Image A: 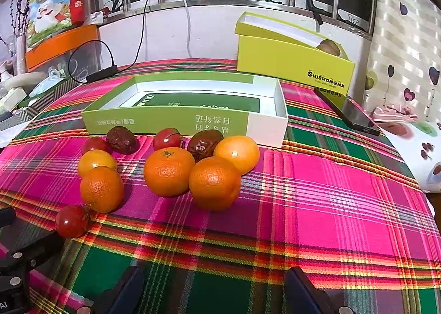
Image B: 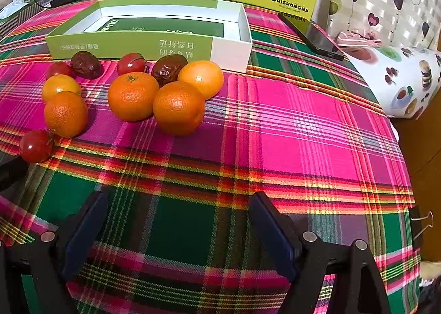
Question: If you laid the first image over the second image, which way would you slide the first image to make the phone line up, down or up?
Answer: up

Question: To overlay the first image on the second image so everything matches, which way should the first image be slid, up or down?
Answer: up

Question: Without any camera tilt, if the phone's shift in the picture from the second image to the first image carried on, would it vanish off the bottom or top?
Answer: bottom

